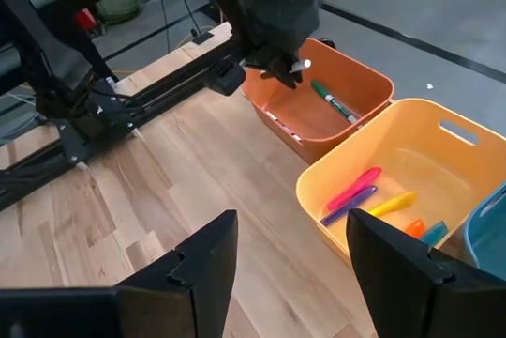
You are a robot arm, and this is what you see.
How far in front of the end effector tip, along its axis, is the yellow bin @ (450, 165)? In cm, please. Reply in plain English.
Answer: The yellow bin: 25.8 cm.
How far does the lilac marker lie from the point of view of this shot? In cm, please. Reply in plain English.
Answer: Around 38.0 cm.
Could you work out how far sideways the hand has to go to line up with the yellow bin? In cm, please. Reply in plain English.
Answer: Around 21.8 cm right.
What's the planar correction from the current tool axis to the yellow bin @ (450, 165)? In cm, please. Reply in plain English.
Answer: The gripper should go 21.8 cm right and 7.3 cm down.
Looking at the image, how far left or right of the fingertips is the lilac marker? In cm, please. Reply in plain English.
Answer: Estimate: 11.7 cm right.
